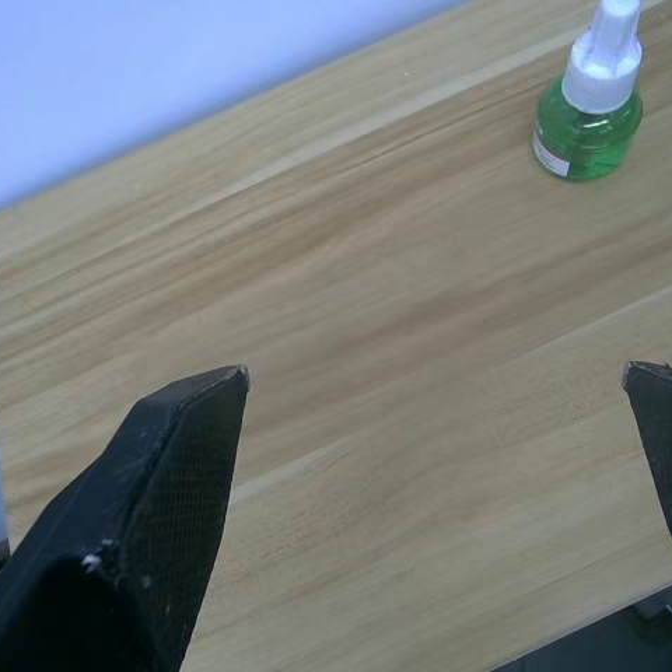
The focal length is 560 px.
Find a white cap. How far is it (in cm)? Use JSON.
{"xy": [606, 55], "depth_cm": 18.6}
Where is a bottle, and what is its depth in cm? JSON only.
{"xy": [591, 108], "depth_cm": 20.5}
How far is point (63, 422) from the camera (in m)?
0.247
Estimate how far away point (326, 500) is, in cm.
22.3
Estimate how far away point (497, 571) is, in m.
0.211
